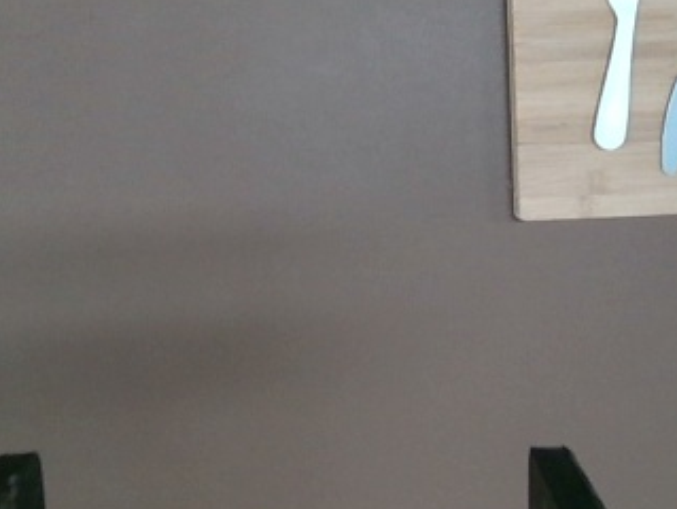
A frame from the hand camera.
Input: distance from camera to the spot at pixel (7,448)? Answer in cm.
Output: About 62.1 centimetres
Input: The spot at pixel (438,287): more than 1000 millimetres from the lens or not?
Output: No
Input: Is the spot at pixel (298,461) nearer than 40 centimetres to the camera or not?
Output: No
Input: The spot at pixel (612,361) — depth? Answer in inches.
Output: About 24.3 inches
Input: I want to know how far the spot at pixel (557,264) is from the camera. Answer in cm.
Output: About 60.6 centimetres
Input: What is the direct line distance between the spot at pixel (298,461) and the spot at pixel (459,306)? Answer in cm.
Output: About 16.5 centimetres
